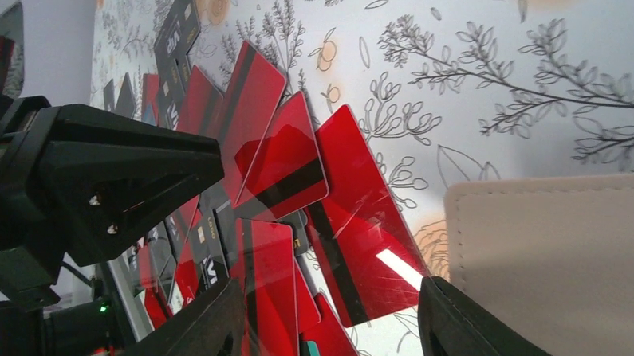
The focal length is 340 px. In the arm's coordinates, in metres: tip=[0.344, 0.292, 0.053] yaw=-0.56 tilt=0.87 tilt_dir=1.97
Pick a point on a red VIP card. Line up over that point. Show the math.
Red VIP card: at (372, 266)
Spot straight below the gripper: (418, 266)
Gap right in the image: about -0.021 m
Gap up in the image: about -0.004 m
Image right, in the arm's axes = (cos(yaw), sin(yaw)) = (cos(-0.56), sin(-0.56)) = (0.847, -0.531)
Image up, in the arm's axes = (-sin(yaw), cos(yaw)) = (0.531, 0.847)
Move = gap right * image right + gap up * image up = -0.021 * (0.847, -0.531) + (-0.004) * (0.531, 0.847) = (-0.020, 0.008) m
Target = tip + move = (0.344, 0.292) + (-0.020, 0.008) = (0.324, 0.300) m
Length of the move = sqrt((-0.020)^2 + 0.008^2) = 0.022 m
Lined up to begin with (within 0.02 m)? 0.022 >= 0.02, so no
